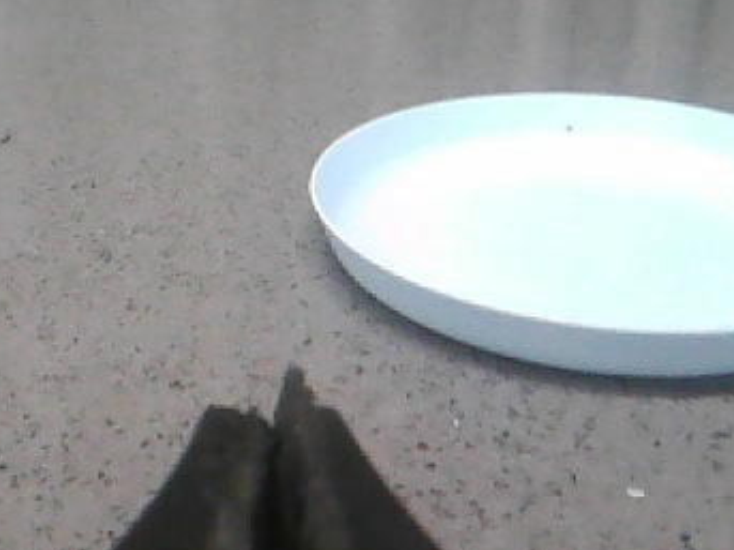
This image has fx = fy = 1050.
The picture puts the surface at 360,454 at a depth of 109 mm.
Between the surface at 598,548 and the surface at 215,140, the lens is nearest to the surface at 598,548.
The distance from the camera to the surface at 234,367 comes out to 283 mm.
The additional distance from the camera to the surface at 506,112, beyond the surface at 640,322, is 117 mm.
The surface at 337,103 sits 485 mm from the camera.
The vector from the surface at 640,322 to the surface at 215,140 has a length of 204 mm.
